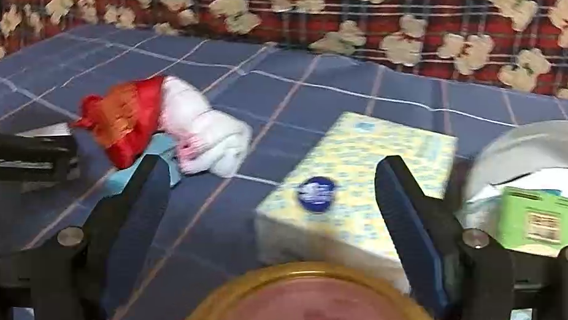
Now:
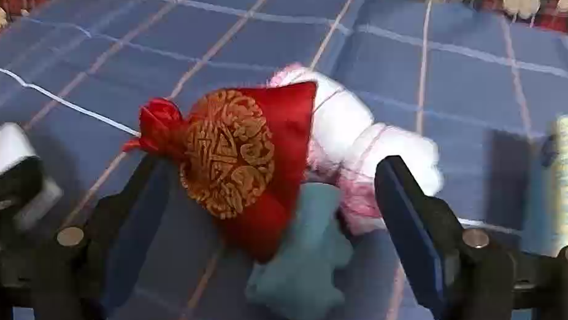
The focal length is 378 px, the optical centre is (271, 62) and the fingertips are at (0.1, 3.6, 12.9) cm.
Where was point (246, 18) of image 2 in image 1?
[175, 63]
